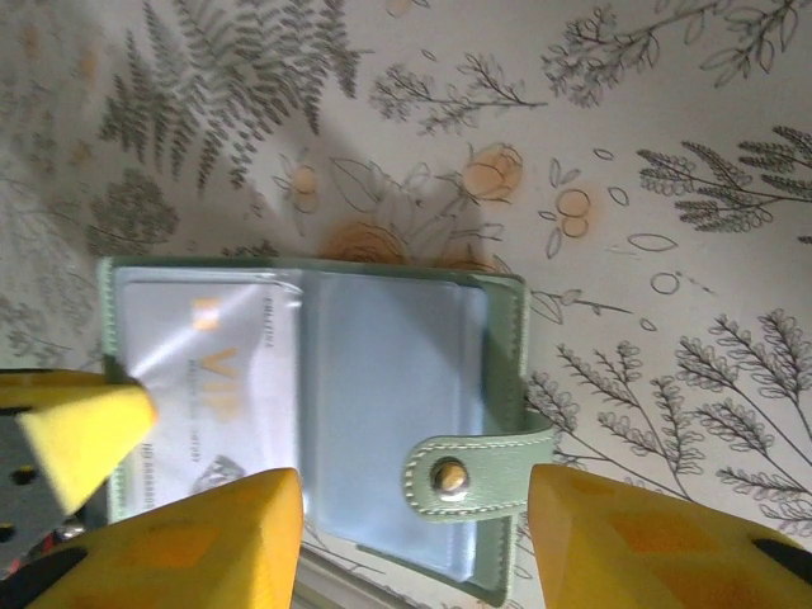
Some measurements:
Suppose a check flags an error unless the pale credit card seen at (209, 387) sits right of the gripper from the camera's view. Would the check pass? no
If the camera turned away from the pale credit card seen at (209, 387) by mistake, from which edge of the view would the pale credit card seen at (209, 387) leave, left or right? left
